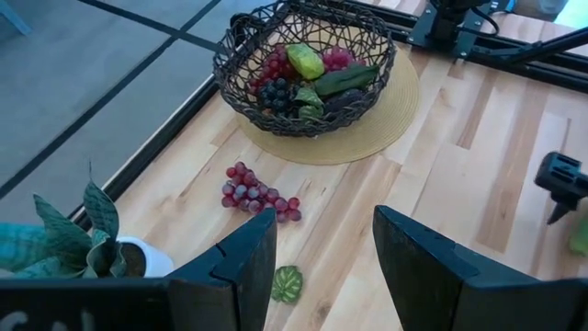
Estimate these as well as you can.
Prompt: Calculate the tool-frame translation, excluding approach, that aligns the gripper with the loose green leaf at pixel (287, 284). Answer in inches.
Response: 1.0 in left and 9.3 in down

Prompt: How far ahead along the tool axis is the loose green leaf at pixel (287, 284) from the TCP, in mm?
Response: 235 mm

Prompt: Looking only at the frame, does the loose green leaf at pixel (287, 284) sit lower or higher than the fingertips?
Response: lower

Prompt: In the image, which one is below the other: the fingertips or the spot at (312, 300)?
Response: the spot at (312, 300)

